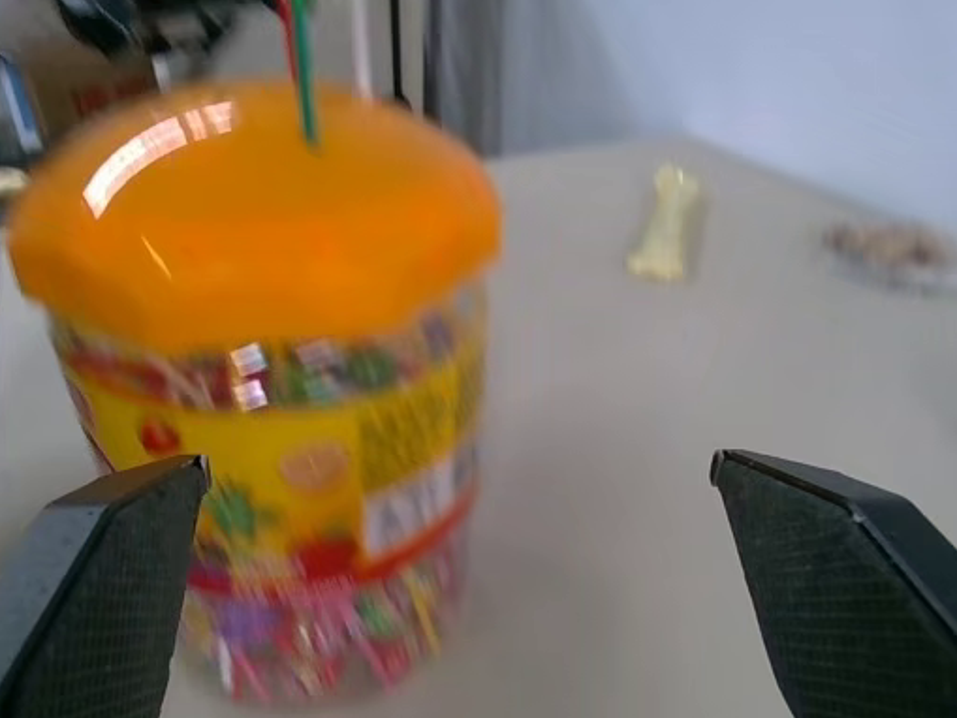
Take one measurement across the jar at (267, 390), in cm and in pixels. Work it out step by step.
Physical span ~ 12.2 cm
Edges: (109, 463), (485, 291)
Apparent span = sqrt((485 - 109)**2 + (463 - 291)**2) = 413 px
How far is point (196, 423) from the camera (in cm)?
19.8
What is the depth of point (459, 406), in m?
0.230
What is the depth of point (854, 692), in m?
0.071
